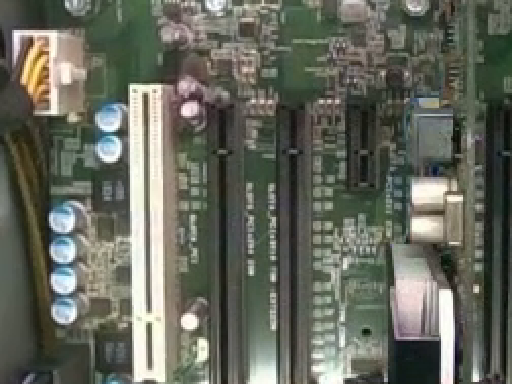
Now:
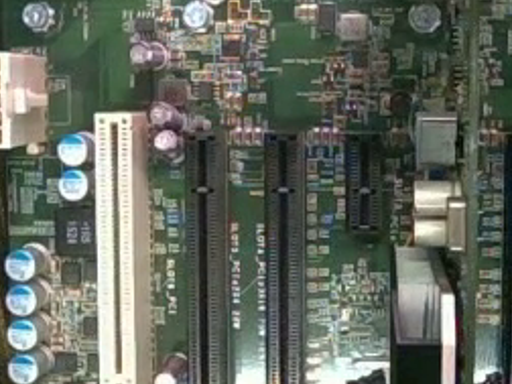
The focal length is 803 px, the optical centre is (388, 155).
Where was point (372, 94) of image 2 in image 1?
[370, 70]
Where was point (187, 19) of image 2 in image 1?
[209, 4]
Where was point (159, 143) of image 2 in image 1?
[184, 111]
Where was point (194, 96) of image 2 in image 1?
[213, 72]
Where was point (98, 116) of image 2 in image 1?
[132, 87]
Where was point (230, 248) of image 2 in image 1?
[245, 205]
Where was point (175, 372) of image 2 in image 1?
[198, 314]
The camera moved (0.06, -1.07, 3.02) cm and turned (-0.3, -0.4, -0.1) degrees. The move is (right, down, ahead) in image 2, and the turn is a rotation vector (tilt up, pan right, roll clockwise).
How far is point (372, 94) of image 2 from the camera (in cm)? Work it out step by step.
Match in image 1: (370, 70)
Lens distortion: small
With the camera's turn undone = (370, 70) rotated by (0.3, 0.4, 0.1) degrees = (376, 66)
Parallax in y = 66 - 94 = -28 px
Pixels from centre = 66 - 155 = -89 px
Depth = (focal length * move down - pixels from centre * move ahead) / parallax = (803 * (-1.07) - (-89) * 3.02) / (-28) = (-859.21 - (-268.78)) / (-28) = -590.43 / (-28) = 21.1 cm
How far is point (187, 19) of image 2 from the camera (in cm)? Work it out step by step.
Match in image 1: (209, 4)
Lens distortion: small
With the camera's turn undone = (209, 4) rotated by (0.3, 0.4, 0.1) degrees = (215, 0)
Parallax in x = 215 - 187 = 28 px
Pixels from centre = 215 - 388 = -173 px
Depth = (focal length * move right - pixels from centre * move ahead) / parallax = (803 * 0.06 - (-173) * 3.02) / 28 = (48.18 - (-522.46)) / 28 = 570.64 / 28 = 20.4 cm
